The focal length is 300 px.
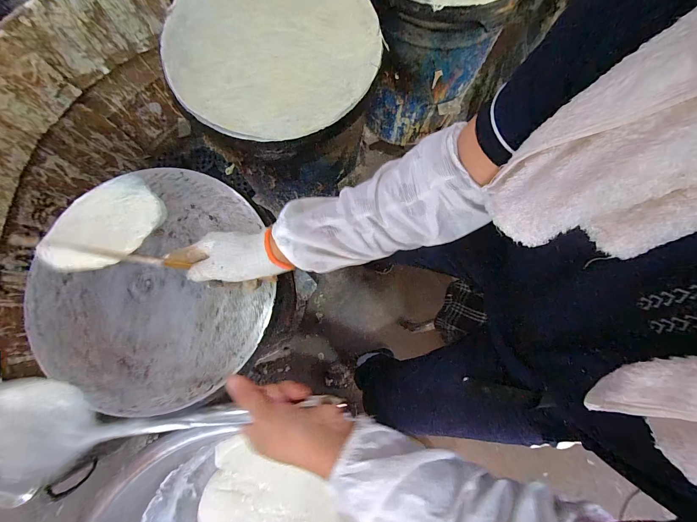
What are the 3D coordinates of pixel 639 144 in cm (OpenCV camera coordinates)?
(15.0, -6.0, 15.4)

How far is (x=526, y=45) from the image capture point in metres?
0.906

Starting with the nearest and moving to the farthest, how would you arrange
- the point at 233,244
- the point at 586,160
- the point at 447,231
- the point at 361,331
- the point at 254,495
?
the point at 586,160
the point at 447,231
the point at 233,244
the point at 254,495
the point at 361,331

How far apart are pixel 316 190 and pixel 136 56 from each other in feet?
2.268

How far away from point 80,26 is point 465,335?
1.186 meters

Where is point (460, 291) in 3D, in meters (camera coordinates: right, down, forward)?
(0.243, 0.067, 0.648)

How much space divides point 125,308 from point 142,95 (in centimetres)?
88.6

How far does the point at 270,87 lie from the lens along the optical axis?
0.518 metres

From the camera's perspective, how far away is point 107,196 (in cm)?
50.8

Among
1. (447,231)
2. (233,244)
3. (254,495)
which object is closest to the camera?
(447,231)

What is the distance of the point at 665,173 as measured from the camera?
0.491ft

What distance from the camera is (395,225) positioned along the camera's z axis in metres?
0.349

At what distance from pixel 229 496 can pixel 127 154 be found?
115.6cm

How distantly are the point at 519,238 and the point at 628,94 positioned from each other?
4.06 inches

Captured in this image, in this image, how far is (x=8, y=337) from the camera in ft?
2.666

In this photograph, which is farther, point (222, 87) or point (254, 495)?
point (254, 495)

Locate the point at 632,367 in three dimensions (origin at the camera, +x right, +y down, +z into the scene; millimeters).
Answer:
(181, 68, 190)

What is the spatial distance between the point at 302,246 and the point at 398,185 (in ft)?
0.431

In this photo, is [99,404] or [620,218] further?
[99,404]

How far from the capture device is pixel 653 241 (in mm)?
178

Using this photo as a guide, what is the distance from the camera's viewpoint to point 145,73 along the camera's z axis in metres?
0.942

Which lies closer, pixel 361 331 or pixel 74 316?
pixel 74 316

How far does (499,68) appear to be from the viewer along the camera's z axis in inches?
42.52
